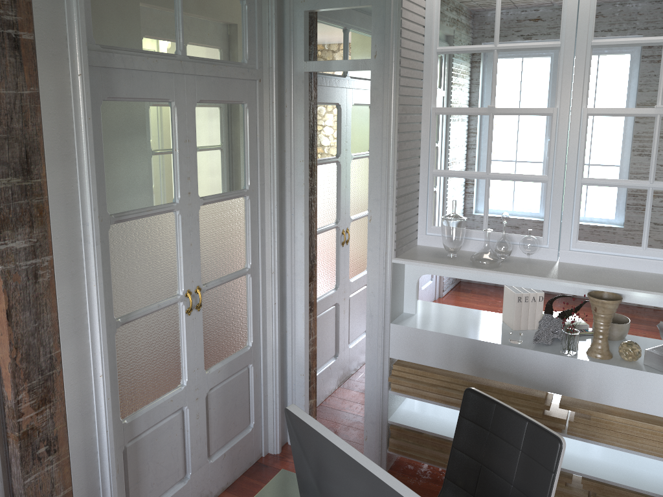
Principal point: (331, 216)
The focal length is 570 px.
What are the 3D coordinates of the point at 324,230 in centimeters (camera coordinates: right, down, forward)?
(-4, 9, 367)

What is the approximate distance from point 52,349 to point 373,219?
157 cm

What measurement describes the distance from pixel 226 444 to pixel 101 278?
53.4 inches

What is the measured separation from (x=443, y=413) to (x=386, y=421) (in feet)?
1.09

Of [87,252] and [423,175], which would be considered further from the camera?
[423,175]

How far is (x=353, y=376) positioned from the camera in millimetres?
4244

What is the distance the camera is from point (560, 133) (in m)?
2.74

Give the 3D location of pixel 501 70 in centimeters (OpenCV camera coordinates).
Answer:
(85, -72, 285)

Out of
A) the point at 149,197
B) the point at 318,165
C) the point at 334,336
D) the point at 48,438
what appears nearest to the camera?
the point at 48,438

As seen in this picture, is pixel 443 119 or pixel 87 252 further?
pixel 443 119

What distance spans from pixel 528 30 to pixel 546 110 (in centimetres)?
40

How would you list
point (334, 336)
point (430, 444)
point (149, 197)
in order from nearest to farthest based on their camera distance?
point (149, 197), point (430, 444), point (334, 336)

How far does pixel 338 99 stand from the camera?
3.68 meters

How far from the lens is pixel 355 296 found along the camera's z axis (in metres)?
4.23

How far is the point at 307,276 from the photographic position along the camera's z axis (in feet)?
10.5

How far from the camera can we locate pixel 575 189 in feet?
9.09

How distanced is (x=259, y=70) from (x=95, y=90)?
1012 millimetres

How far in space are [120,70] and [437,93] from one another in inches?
63.6

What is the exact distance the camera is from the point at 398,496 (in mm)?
1098

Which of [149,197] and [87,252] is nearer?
[87,252]

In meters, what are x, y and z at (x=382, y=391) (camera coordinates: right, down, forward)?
(0.27, 0.92, 3.03)

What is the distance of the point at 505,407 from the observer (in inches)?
79.3

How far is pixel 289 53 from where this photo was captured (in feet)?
9.73
